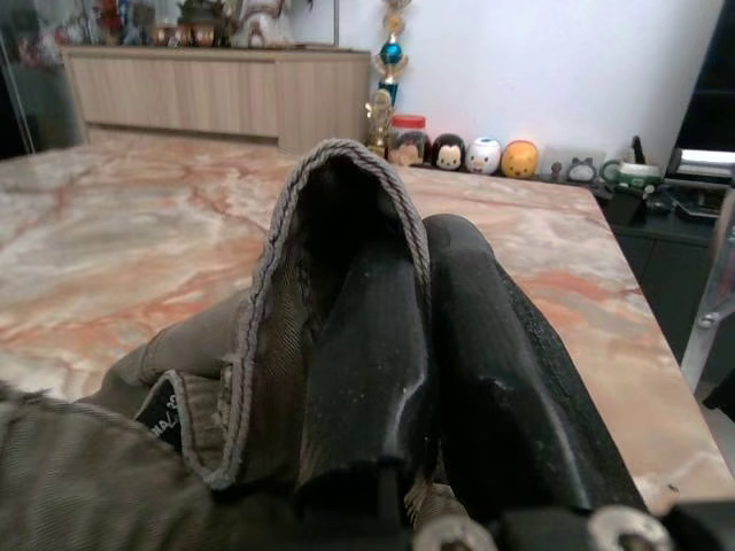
the surface at (241, 222) to the surface at (115, 59) dist: 83.6 centimetres
the surface at (190, 171) rearward offset from the surface at (206, 316): 57.2 centimetres
farther from lens, the surface at (319, 99) or the surface at (78, 181): the surface at (319, 99)
